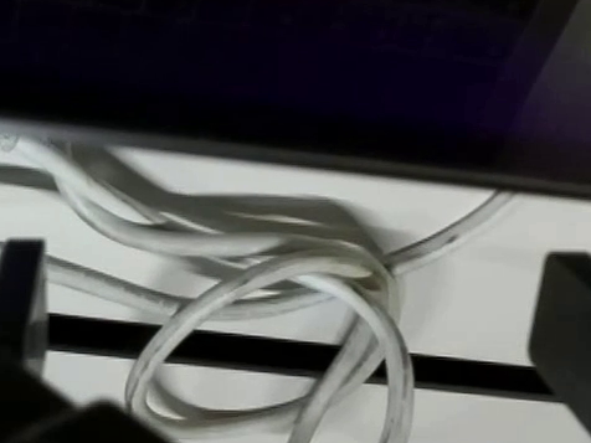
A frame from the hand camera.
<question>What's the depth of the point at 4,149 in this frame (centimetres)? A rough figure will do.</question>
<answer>about 30 centimetres</answer>
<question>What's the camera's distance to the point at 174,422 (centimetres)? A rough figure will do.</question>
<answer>about 39 centimetres</answer>
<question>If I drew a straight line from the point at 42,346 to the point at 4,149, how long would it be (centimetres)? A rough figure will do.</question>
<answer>about 18 centimetres</answer>
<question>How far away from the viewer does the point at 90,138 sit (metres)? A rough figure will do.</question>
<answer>about 0.10 metres</answer>
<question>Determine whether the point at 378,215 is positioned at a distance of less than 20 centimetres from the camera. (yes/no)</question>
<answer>no</answer>
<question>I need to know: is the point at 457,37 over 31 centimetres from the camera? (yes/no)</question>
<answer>no</answer>
